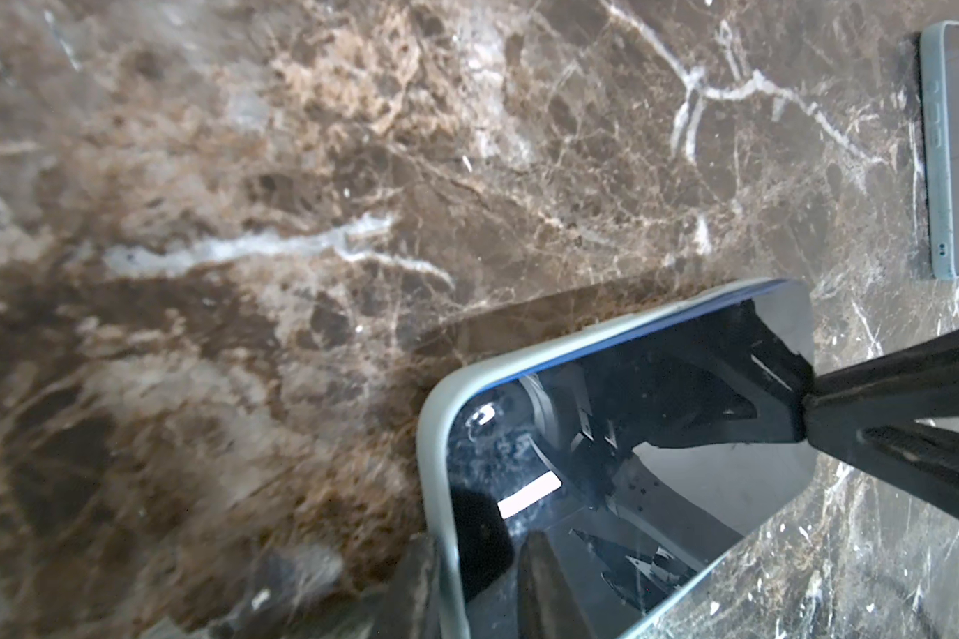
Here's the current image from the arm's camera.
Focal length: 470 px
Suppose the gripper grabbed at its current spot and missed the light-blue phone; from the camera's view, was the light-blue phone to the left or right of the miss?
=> Right
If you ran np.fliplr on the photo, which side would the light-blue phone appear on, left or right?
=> Left
